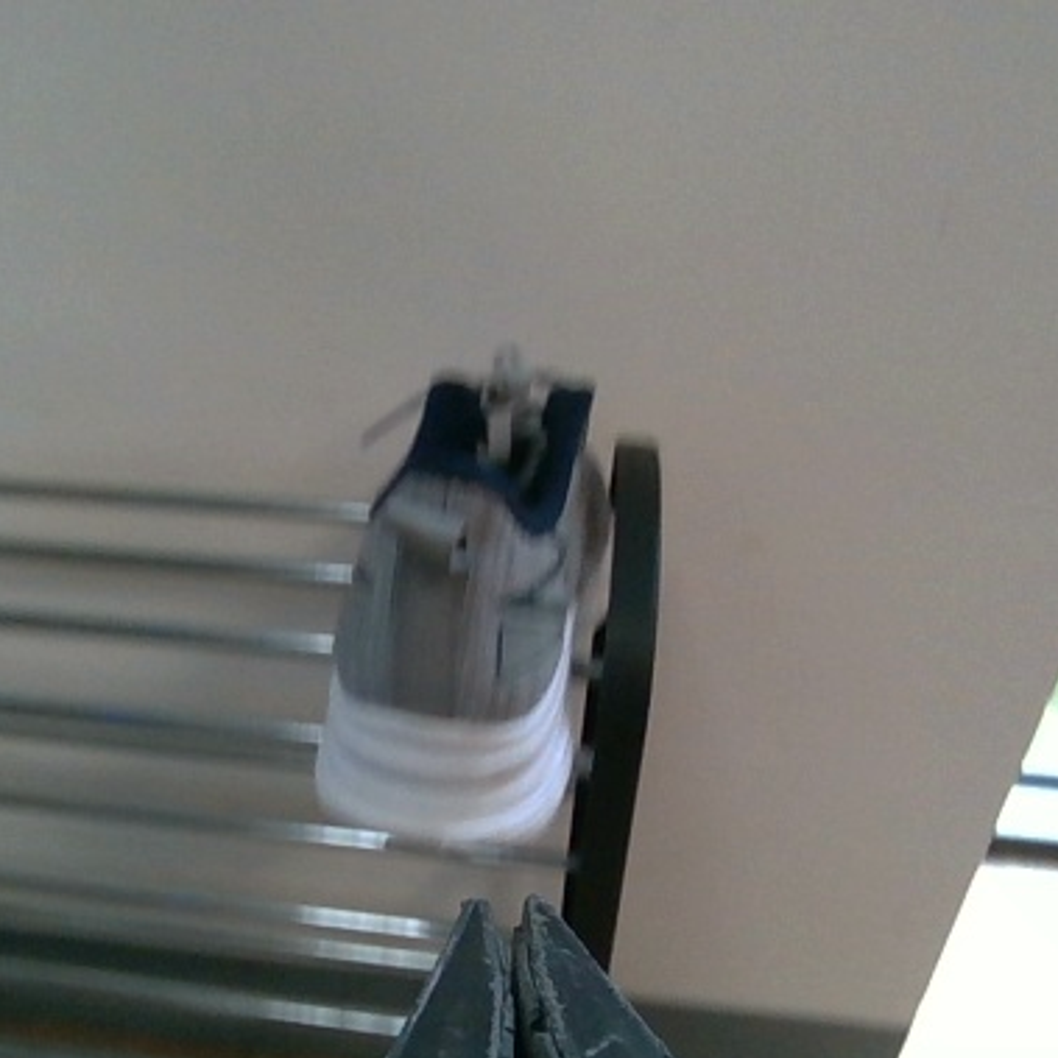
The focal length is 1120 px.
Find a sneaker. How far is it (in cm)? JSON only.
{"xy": [464, 657], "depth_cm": 32.5}
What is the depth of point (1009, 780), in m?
0.610
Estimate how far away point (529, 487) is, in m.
0.334
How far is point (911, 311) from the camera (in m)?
0.474
